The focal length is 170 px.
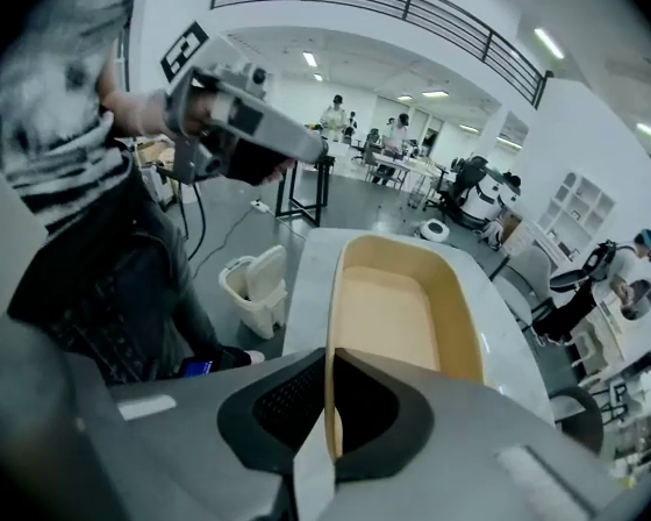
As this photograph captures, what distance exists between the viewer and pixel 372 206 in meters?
2.276

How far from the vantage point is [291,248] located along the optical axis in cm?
146.1

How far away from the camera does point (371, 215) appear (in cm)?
208.7

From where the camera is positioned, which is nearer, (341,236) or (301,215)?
(341,236)

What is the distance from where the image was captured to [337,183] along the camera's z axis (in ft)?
8.833

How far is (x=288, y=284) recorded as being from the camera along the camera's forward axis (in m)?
1.207

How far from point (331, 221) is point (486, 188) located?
244.1 centimetres

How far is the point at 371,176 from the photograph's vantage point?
3.294 meters

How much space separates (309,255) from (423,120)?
291.29 inches

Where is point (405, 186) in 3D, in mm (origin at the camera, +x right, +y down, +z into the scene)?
(1630, -1533, 3270)

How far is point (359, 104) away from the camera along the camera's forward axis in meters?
4.848

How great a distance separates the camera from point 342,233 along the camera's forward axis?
1.636 feet

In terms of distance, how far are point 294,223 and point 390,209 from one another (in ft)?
4.509

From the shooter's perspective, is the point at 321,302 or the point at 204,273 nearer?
the point at 321,302

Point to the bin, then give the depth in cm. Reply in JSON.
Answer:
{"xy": [254, 292], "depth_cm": 58.5}

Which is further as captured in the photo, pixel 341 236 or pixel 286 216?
pixel 286 216

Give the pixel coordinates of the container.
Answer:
(395, 309)

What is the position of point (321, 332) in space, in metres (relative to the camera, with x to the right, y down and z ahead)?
(-0.008, 0.124, 0.292)

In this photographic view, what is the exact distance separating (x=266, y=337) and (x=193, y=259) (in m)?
0.881
